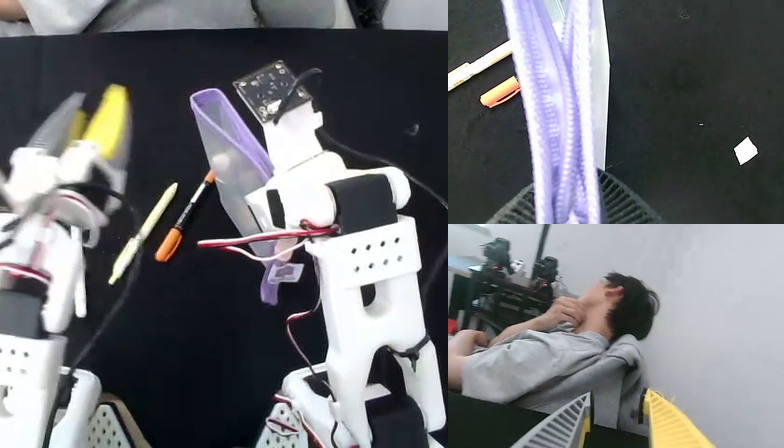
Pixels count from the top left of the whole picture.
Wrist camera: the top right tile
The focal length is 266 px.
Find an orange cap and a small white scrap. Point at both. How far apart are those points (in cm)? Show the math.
Orange cap: pixel (500, 92), depth ≈ 26.3 cm
Small white scrap: pixel (745, 151), depth ≈ 28.5 cm
Gap in the image plane ≈ 26.0 cm
Depth gap = 28.5 − 26.3 = 2.2 cm
Straight-line distance = √(gap in the image plane² + depth gap²) = √(26.0² + 2.2²) = 26.1 cm
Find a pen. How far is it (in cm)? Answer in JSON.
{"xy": [466, 71], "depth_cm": 26.2}
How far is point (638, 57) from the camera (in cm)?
27.7
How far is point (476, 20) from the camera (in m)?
0.27
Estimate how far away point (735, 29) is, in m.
0.28
